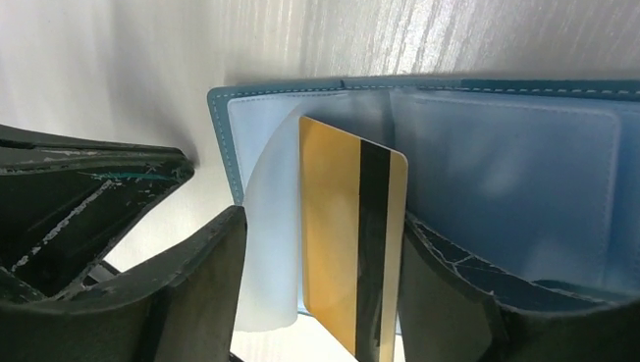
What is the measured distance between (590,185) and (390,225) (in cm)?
5.2

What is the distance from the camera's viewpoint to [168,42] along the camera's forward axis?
183 mm

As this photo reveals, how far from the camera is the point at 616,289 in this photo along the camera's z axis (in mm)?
110

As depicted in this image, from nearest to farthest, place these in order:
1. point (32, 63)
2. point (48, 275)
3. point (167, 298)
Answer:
1. point (167, 298)
2. point (48, 275)
3. point (32, 63)

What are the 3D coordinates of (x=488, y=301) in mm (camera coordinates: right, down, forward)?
(26, 19, 66)

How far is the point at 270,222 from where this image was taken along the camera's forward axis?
0.545ft

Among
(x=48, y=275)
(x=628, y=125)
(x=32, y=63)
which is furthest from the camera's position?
(x=32, y=63)

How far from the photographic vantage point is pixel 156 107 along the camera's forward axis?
204 mm

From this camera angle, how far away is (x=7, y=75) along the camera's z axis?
0.274 meters

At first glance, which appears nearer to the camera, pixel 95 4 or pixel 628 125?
pixel 628 125

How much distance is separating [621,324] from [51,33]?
0.906ft

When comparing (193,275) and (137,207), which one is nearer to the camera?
(193,275)

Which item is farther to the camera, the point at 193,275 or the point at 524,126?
the point at 524,126

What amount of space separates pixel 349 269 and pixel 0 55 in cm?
27.5

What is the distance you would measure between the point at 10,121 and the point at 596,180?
0.348m

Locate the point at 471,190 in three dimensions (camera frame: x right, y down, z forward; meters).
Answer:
(0.044, 0.003, 0.124)

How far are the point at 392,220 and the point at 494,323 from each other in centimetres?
6.3

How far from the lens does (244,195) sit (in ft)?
0.574

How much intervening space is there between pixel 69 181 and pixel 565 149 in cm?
17.3

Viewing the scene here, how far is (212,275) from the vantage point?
10.3cm

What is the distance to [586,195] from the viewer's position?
0.350ft

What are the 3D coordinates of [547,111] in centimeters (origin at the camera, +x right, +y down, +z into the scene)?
(5.8, -1.8, 10.6)

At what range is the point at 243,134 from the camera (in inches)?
6.55
